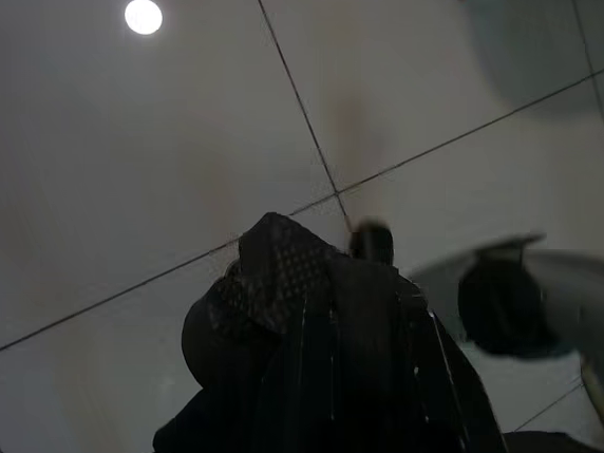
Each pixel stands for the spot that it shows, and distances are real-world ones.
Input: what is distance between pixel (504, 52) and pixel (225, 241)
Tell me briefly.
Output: roughly 66.6 cm
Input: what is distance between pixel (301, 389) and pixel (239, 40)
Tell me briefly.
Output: roughly 67.5 cm
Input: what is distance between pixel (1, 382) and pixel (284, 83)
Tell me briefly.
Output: roughly 58.4 cm
